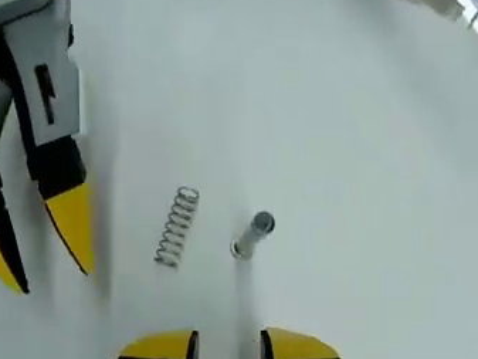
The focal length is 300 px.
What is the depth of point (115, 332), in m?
0.172
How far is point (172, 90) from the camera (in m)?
0.247
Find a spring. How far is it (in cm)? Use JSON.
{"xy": [170, 247], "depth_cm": 19.7}
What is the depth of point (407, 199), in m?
0.235
